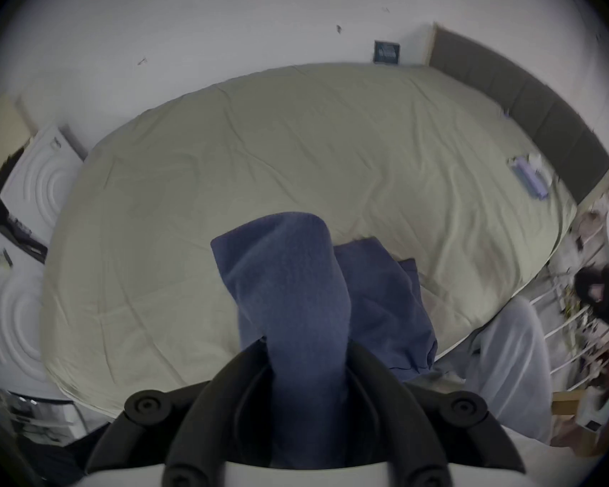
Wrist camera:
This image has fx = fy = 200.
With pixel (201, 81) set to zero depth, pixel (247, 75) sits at -102 millimetres.
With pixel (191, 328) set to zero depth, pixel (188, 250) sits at 51 millimetres.
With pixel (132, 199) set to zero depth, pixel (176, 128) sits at 108 millimetres.
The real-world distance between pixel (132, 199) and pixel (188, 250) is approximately 265 millimetres.
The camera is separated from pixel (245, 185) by 330 millimetres.
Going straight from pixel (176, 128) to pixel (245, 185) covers 406 millimetres.
